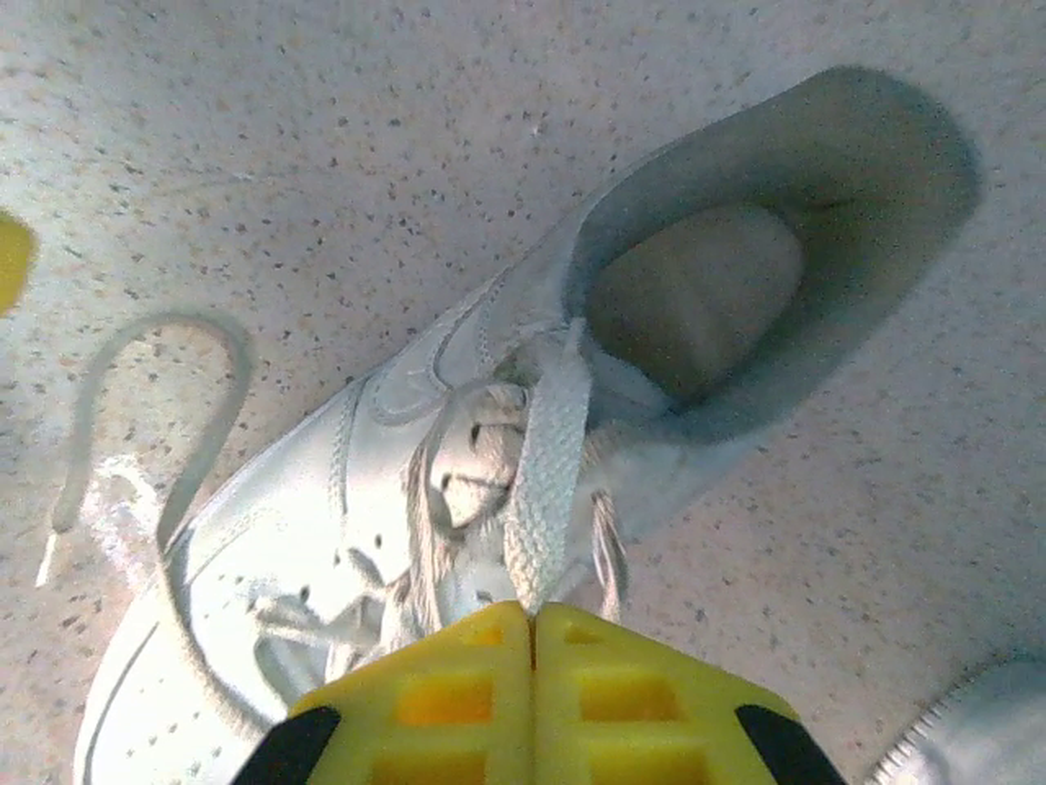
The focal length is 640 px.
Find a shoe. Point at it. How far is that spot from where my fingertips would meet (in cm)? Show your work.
Where the fingertips would meet: at (534, 636), depth ~ 9.3 cm
Shoe: at (567, 408), depth ~ 11.0 cm
Forward = object depth - fingertip depth = 11.0 - 9.3 = 1.7 cm
Right of the fingertips ~ 0.6 cm
Down from the fingertips ~ -3.3 cm
Total distance = sqrt(forward**2 + right**2 + down**2) = sqrt(1.7**2 + 0.6**2 + (-3.3)**2) = 3.8 cm
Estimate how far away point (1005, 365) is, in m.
0.258
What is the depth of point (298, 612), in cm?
15.7
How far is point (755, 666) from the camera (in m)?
0.242
